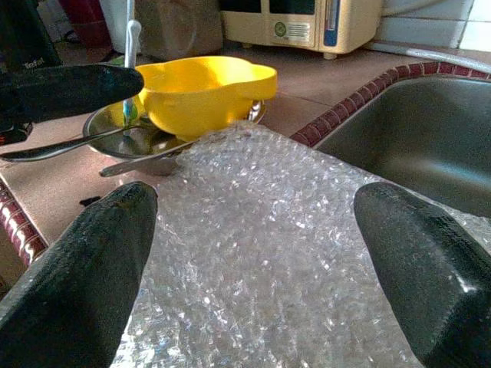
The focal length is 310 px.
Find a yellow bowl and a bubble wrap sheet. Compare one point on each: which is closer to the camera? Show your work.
Yellow bowl: at (193, 96), depth ≈ 23.6 cm
Bubble wrap sheet: at (259, 277), depth ≈ 13.1 cm
Compare the depths: 13.1 < 23.6
Answer: bubble wrap sheet
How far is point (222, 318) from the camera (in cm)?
12.1
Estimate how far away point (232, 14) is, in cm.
47.1
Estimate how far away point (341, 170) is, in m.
0.17
